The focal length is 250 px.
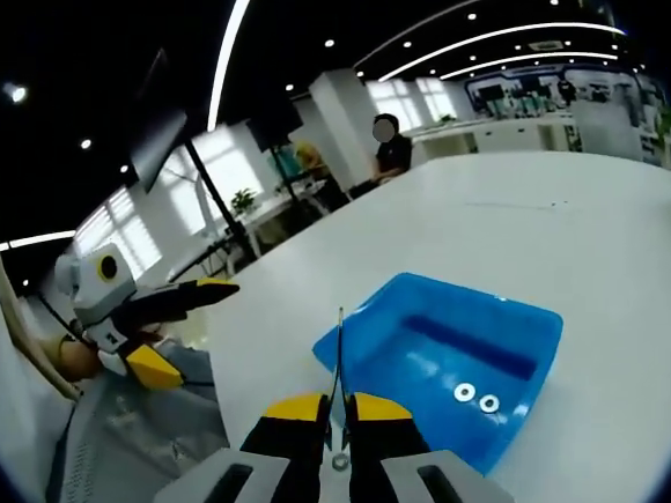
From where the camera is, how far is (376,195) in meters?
0.834

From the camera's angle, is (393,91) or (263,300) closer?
(263,300)

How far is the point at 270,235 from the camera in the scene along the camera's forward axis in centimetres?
300.0

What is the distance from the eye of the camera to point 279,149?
1.772 m

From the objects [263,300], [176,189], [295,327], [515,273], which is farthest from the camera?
[176,189]

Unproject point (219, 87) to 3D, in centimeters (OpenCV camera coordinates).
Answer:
(-141.3, -208.1, 226.3)

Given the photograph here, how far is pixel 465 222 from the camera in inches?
15.63

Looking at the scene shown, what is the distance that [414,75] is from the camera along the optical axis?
16.371ft

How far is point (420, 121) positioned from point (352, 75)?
8.228 ft

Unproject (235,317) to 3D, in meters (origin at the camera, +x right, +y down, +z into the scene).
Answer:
(-0.202, 0.129, 0.447)

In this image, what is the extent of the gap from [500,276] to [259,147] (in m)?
2.089

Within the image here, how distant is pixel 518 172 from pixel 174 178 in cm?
446.8

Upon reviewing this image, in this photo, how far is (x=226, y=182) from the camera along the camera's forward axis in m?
3.857

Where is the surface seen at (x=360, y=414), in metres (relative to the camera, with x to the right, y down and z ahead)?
(0.009, 0.059, 0.074)

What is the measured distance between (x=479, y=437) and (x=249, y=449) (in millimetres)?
154

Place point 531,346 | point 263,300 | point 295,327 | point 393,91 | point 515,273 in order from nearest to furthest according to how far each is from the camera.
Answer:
point 531,346 < point 515,273 < point 295,327 < point 263,300 < point 393,91

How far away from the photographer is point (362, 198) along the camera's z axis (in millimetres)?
886

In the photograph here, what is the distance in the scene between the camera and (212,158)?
3.685m

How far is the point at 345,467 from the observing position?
130mm

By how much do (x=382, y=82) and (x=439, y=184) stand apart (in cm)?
562.8

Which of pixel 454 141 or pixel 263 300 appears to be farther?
pixel 454 141

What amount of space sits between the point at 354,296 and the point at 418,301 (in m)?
0.126

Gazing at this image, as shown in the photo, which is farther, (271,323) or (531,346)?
(271,323)
